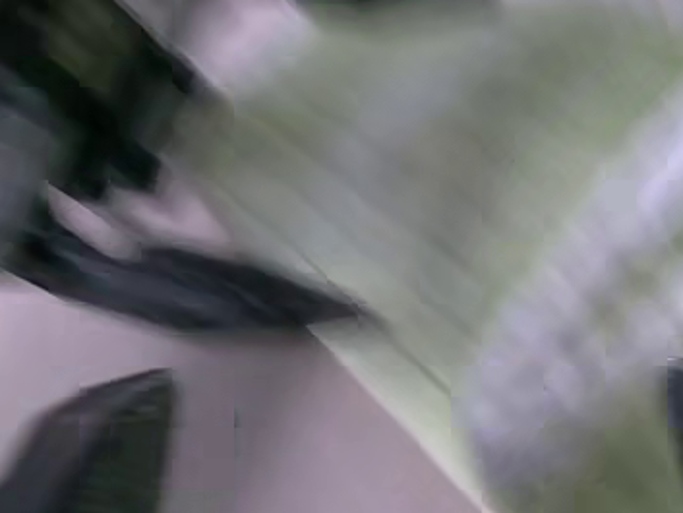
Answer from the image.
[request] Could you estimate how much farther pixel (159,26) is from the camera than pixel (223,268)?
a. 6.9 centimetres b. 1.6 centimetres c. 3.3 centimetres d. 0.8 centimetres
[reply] c. 3.3 centimetres
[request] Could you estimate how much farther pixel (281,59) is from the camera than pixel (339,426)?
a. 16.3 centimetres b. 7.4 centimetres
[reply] b. 7.4 centimetres
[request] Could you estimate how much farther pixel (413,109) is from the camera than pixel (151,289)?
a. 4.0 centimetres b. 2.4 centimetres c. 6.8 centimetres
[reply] c. 6.8 centimetres
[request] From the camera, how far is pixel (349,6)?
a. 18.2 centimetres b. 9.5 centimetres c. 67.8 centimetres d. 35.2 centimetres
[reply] a. 18.2 centimetres
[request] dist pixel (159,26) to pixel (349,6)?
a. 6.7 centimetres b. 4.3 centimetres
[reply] b. 4.3 centimetres
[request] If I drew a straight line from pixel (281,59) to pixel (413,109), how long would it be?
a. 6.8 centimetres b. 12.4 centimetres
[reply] a. 6.8 centimetres
